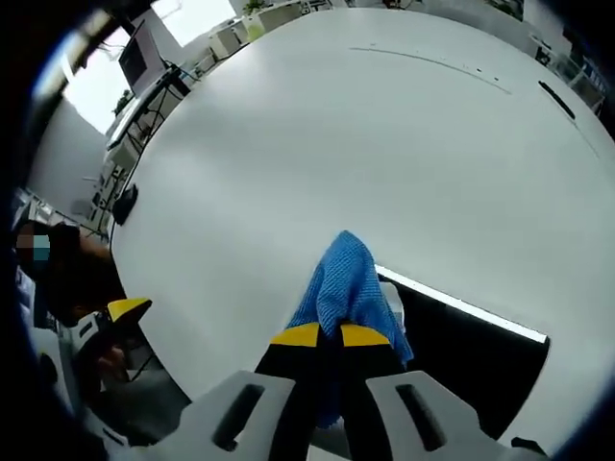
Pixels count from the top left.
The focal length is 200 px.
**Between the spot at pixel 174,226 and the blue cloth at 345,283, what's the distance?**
8.9 inches.

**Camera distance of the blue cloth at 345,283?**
3.9 inches.

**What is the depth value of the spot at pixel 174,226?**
8.3 inches.

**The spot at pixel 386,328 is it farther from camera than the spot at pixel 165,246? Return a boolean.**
False

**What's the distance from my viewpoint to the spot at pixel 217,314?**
6.2 inches.

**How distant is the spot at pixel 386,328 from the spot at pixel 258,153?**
7.9 inches.

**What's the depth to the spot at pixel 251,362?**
5.4 inches.

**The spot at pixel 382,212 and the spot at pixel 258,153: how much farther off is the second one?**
2.1 inches.

